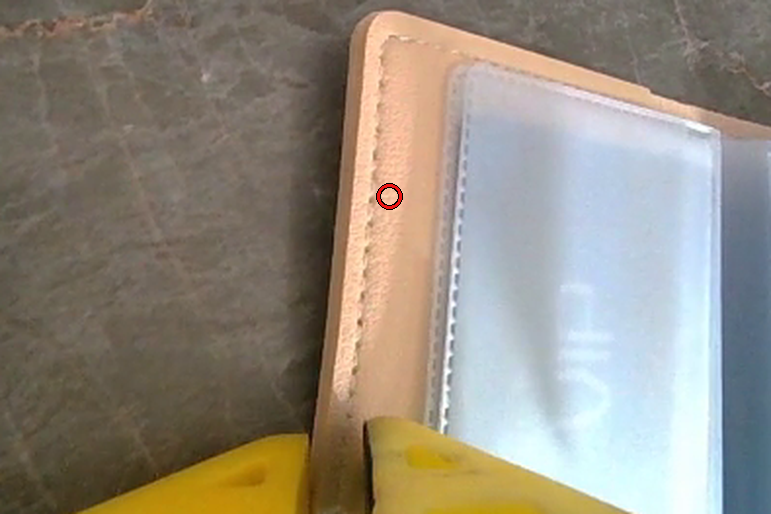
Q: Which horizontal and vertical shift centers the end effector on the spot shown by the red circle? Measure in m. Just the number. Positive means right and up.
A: (0.005, 0.026)
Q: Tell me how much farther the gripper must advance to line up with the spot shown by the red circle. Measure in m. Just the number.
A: 0.021
